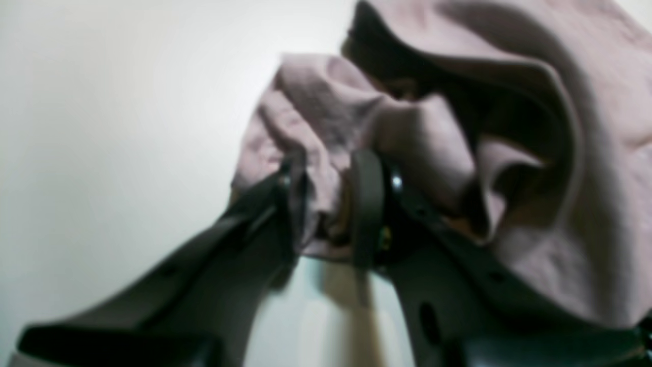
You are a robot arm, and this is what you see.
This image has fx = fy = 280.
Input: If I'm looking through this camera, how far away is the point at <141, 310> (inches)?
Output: Its depth is about 2 inches.
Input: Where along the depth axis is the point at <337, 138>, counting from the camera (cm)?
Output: Somewhere near 12 centimetres.
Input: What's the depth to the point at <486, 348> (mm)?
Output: Its depth is about 42 millimetres.
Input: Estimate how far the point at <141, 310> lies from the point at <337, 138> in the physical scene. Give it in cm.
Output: Around 9 centimetres, point to point.
